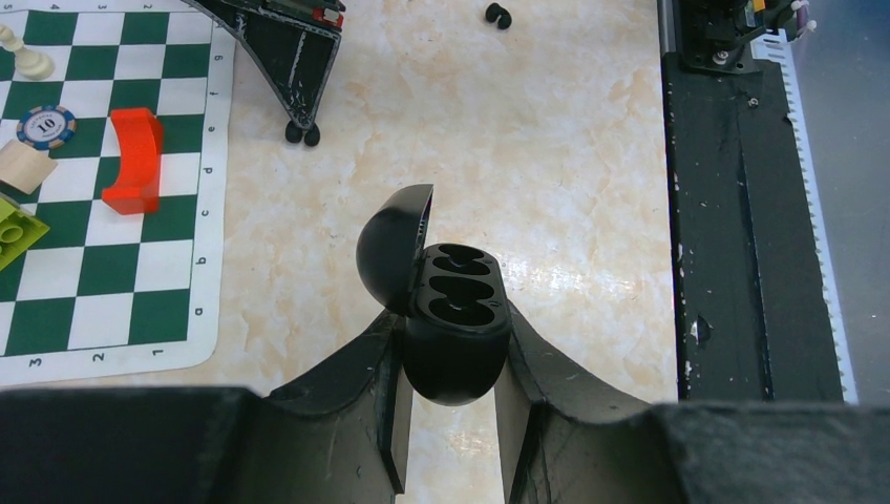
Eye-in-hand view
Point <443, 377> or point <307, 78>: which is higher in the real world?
point <443, 377>
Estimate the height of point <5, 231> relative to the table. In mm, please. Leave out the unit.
20
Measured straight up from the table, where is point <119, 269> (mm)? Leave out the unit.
0
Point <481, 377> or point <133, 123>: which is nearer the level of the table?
point <133, 123>
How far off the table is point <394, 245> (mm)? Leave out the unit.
233
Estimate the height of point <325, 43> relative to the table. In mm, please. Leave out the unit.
75
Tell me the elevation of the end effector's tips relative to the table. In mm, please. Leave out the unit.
176
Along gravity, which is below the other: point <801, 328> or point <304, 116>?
point <801, 328>
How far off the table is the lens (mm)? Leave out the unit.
322
